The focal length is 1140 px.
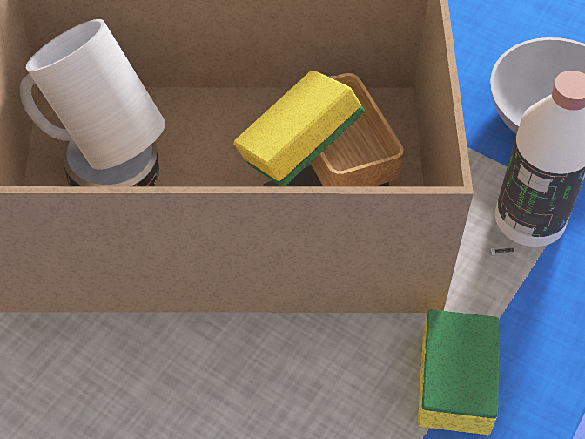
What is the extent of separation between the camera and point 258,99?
3.643 ft

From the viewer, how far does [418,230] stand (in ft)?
2.88

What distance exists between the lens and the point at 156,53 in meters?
1.08

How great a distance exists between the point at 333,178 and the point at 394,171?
56 mm

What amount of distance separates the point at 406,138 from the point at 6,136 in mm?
371

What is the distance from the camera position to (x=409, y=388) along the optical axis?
937mm

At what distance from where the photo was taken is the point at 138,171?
39.87 inches

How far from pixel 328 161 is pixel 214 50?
203 millimetres

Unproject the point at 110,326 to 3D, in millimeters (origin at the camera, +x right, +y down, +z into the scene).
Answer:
(-154, 90, 964)

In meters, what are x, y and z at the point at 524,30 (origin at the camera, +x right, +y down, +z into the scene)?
(0.238, -0.194, 1.179)

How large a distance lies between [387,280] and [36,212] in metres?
0.29

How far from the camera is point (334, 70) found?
3.614 feet

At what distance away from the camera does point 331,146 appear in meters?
0.99

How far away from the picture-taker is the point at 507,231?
3.350 feet

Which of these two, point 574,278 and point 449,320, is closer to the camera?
point 449,320

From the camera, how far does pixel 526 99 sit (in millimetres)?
1118

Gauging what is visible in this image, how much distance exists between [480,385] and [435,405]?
1.61 inches

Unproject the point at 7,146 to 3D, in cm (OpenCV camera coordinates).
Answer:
(-24.5, -6.3, 97.7)

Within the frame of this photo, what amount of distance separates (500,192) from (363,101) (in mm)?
146
